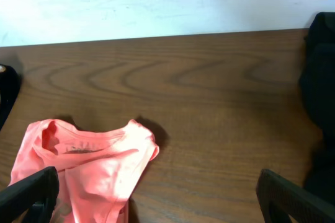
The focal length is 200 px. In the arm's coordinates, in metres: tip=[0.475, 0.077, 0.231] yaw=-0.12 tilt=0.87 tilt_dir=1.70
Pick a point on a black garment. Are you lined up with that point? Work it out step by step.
Black garment: at (333, 93)
Where the gripper would land if it went straight down: (201, 193)
Offset right in the picture: about 0.191 m
Offset up in the picture: about 0.127 m
Picture right, in the arm's axes = (cos(yaw), sin(yaw)) = (cos(-0.12), sin(-0.12)) = (0.993, -0.120)
Picture up, in the arm's axes = (-sin(yaw), cos(yaw)) = (0.120, 0.993)
Move = offset right * picture right + offset up * picture up = 0.191 * (0.993, -0.120) + 0.127 * (0.120, 0.993) = (0.205, 0.103) m
New position = tip + move = (0.475, 0.077) + (0.205, 0.103) = (0.680, 0.180) m
Length of the move = sqrt(0.205^2 + 0.103^2) = 0.229 m
Lined up (within 0.02 m)? 0.229 >= 0.02, so no
